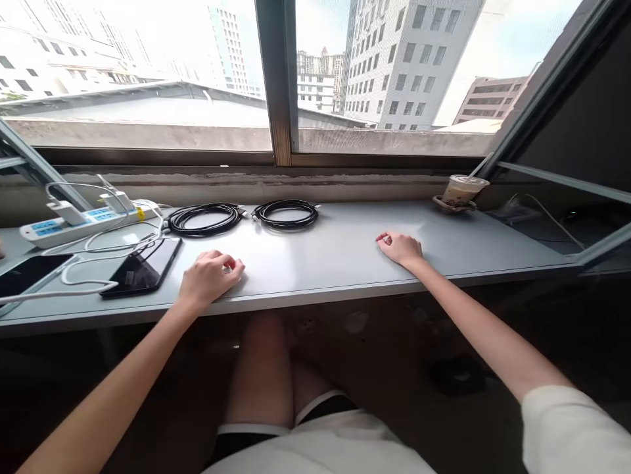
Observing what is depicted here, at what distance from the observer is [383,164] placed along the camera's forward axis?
0.648m

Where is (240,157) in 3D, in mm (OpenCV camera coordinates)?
(-238, -334, 671)

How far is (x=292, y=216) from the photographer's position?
1.887 feet

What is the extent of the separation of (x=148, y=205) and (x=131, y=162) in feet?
0.958

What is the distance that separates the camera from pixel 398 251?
39.1 centimetres

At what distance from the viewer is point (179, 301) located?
29.2cm

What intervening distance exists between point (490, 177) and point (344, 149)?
1514 mm

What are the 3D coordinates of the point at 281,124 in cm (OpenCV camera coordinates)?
(-8.1, -36.7, 51.3)

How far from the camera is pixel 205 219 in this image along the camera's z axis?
532mm

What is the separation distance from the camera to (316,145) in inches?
73.02

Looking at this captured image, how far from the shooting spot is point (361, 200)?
2.115 feet

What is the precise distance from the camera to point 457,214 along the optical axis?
23.49 inches

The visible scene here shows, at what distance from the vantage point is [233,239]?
1.667ft

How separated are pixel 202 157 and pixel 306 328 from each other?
1002 millimetres

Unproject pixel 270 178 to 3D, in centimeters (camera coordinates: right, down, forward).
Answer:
(-13.0, -22.6, 60.5)

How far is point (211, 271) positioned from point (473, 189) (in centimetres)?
67.4

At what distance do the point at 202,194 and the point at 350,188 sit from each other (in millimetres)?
436
